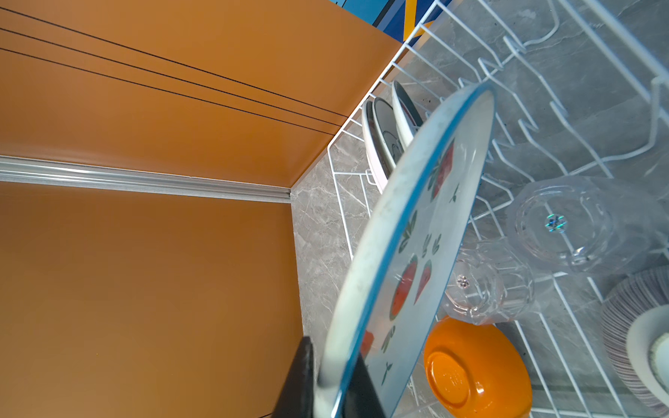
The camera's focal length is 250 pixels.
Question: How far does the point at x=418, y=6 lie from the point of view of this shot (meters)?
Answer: 0.424

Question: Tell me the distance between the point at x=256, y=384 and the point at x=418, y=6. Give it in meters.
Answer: 0.903

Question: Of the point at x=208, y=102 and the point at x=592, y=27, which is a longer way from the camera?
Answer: point at x=208, y=102

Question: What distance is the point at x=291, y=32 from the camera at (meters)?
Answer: 0.428

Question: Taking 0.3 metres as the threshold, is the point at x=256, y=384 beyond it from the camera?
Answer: yes

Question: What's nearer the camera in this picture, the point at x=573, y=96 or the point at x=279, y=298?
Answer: point at x=573, y=96

